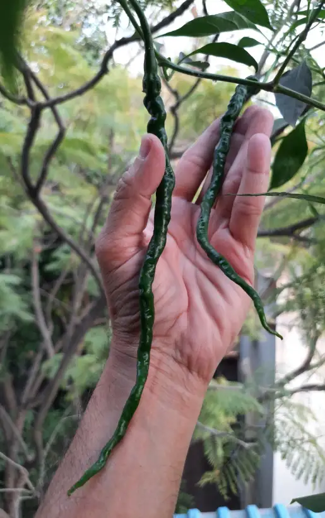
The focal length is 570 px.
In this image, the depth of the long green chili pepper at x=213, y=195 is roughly 382 mm.
